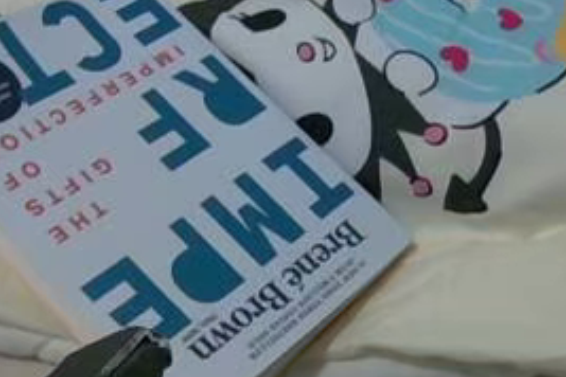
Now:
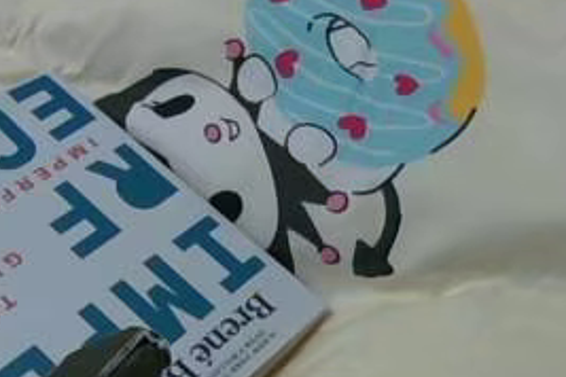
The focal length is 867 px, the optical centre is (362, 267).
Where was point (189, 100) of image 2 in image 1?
[280, 15]
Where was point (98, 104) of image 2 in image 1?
[183, 11]
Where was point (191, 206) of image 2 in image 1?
[280, 126]
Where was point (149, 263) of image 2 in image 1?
[239, 181]
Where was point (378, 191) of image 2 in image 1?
[479, 127]
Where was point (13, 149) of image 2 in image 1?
[99, 50]
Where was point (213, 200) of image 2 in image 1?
[301, 121]
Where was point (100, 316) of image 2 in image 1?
[191, 231]
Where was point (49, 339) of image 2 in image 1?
[142, 252]
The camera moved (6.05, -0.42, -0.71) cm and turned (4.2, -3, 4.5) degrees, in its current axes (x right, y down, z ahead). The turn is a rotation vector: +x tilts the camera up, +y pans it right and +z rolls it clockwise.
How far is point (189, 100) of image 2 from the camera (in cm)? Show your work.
In image 1: (280, 15)
Lens distortion: small
Corrected for the turn = (280, 15) rotated by (-4.2, 3, -4.5) degrees = (310, 89)
Parallax in x = 310 - 189 = 121 px
Pixels from centre = 310 - 362 = -52 px
Depth = (focal length * move right - pixels from centre * move ahead) / parallax = (867 * 6.05 - (-52) * (-0.71)) / 121 = (5245.35 - 36.92) / 121 = 5208.43 / 121 = 43.0 cm
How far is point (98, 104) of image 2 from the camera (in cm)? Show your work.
In image 1: (183, 11)
Lens distortion: small
Corrected for the turn = (183, 11) rotated by (-4.2, 3, -4.5) degrees = (216, 93)
Parallax in x = 216 - 98 = 118 px
Pixels from centre = 216 - 362 = -146 px
Depth = (focal length * move right - pixels from centre * move ahead) / parallax = (867 * 6.05 - (-146) * (-0.71)) / 118 = (5245.35 - 103.66) / 118 = 5141.69 / 118 = 43.6 cm
